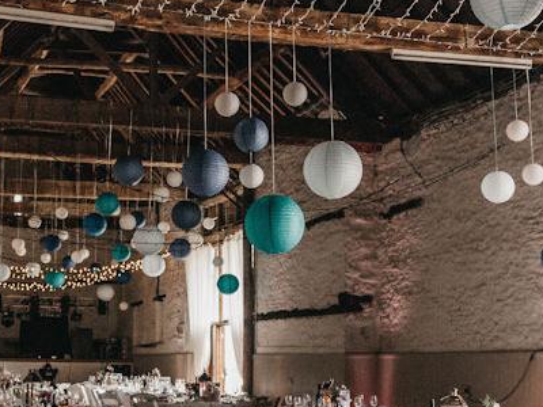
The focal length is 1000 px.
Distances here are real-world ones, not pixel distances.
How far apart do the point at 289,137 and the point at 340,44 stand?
3.62 meters

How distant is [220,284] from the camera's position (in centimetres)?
1271

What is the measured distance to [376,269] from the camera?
41.1 feet

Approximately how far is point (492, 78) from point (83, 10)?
13.9 ft

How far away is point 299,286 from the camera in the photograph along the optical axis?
45.5 ft

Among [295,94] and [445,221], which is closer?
[295,94]

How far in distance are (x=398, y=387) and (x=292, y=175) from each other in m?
3.84

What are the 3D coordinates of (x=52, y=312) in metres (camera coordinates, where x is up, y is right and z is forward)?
(-2.69, -5.39, 24.29)

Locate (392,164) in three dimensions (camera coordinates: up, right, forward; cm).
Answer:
(48, 148, 1242)

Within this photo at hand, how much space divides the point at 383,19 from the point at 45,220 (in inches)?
638

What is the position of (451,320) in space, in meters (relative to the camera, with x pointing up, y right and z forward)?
(-1.25, 1.91, 10.96)

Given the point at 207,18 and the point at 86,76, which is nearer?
the point at 207,18

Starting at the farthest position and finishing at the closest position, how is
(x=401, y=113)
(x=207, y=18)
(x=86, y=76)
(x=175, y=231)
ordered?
(x=175, y=231)
(x=86, y=76)
(x=401, y=113)
(x=207, y=18)

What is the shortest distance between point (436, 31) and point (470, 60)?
472mm

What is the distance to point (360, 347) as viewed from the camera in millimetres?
12508

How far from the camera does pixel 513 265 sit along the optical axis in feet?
32.6

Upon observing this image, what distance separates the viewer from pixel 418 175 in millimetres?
11830

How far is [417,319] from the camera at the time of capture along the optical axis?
1162 centimetres

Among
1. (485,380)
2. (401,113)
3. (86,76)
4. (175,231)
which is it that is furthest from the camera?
(175,231)

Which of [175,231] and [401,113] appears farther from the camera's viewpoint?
[175,231]

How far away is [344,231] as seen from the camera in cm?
1280

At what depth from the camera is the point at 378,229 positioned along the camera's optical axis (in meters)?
12.6

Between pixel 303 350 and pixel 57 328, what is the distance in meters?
11.9
